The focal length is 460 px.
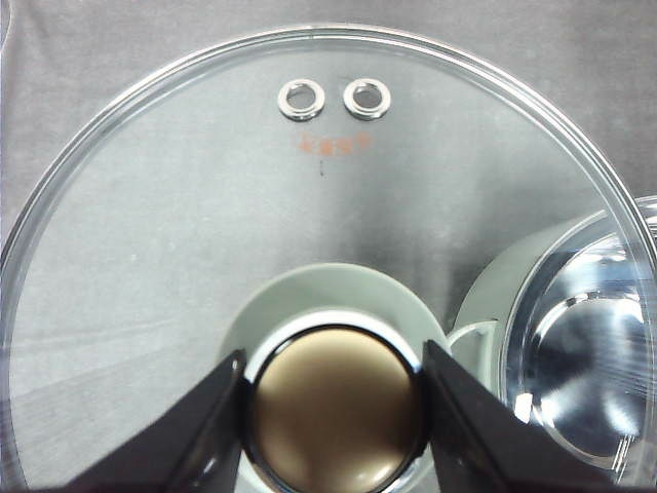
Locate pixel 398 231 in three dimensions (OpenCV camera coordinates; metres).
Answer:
(0.054, -0.014, 0.441)

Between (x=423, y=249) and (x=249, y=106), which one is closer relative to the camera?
(x=423, y=249)

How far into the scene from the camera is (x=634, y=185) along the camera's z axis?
0.445 m

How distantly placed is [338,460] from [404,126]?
0.399 meters

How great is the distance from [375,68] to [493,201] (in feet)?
0.590

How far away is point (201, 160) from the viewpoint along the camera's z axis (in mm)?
456

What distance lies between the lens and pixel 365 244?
439 millimetres

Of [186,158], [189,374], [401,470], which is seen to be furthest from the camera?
[186,158]

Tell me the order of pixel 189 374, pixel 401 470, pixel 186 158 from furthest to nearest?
pixel 186 158, pixel 189 374, pixel 401 470

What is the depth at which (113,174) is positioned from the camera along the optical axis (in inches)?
17.86

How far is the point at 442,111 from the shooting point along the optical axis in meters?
0.465

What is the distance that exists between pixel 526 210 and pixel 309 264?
211 millimetres

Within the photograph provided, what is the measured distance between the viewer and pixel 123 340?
421 millimetres

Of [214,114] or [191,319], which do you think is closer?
[191,319]

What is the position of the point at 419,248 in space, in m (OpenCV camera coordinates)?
(0.073, 0.002, 0.438)

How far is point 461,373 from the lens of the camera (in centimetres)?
10.6

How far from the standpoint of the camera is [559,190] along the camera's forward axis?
1.465ft

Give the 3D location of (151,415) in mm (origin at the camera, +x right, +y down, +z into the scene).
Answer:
(-166, 148, 408)

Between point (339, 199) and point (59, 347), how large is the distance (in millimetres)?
286

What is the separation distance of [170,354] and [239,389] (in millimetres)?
343

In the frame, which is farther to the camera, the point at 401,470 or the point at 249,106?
the point at 249,106

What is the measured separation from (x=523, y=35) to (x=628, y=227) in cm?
38.4

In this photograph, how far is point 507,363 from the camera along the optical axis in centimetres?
28.2
